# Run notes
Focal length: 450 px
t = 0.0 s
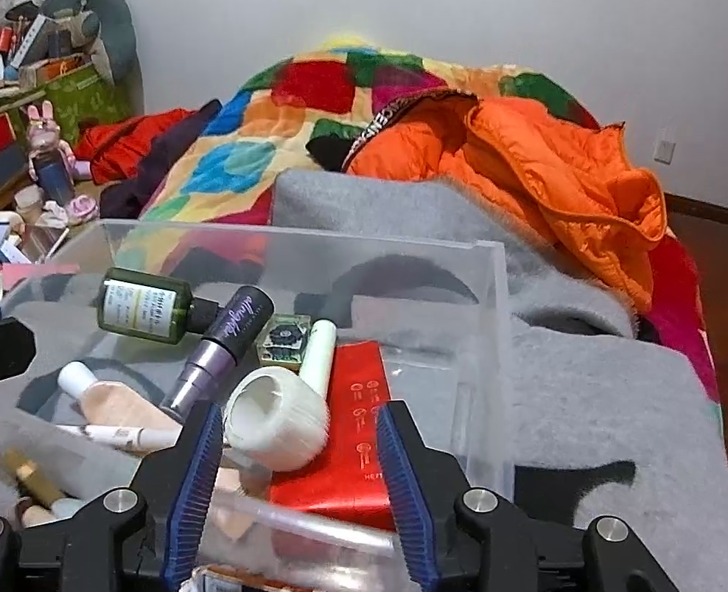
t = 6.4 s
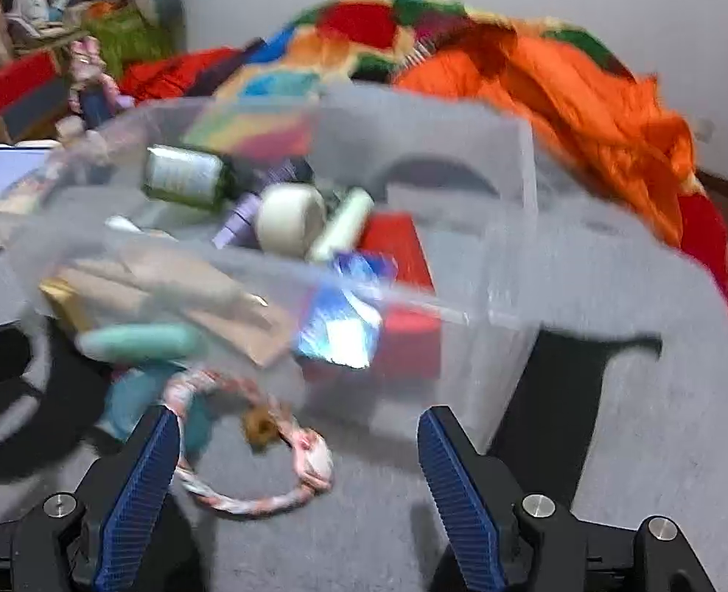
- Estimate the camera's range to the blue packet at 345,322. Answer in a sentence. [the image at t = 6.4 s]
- The scene depth at the blue packet at 345,322 is 13.5 centimeters.
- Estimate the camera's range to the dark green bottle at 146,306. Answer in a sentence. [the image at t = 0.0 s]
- The z-distance from the camera to the dark green bottle at 146,306 is 24.7 centimeters.
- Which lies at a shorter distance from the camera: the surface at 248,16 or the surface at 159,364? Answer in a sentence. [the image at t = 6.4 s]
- Of the surface at 248,16 and the surface at 159,364, the one in front from the camera's view is the surface at 159,364.
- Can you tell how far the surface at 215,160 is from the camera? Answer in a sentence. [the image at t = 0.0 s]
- Relative to the camera, the surface at 215,160 sits at a depth of 67.7 centimeters.
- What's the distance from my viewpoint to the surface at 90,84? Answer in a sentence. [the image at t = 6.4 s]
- Along the camera's viewing axis, the surface at 90,84 is 95.8 centimeters out.
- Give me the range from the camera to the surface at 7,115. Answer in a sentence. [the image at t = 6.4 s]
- The z-distance from the camera to the surface at 7,115 is 85.2 centimeters.
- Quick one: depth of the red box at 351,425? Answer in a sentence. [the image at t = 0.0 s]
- The red box at 351,425 lies at roughly 20.5 centimeters from the camera.
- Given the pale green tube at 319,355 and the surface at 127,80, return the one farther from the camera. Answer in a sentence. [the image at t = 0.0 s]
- Comparing the pale green tube at 319,355 with the surface at 127,80, the object at greater depth is the surface at 127,80.
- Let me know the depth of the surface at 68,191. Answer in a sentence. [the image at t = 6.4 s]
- The surface at 68,191 sits 23.0 centimeters from the camera.
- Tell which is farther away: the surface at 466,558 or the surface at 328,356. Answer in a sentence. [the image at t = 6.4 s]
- As for the surface at 466,558 and the surface at 328,356, the farther away is the surface at 328,356.
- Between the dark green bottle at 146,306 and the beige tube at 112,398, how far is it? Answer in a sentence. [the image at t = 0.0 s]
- The distance from the beige tube at 112,398 to the dark green bottle at 146,306 is 6.0 centimeters.
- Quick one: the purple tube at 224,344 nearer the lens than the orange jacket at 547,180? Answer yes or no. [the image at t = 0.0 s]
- yes
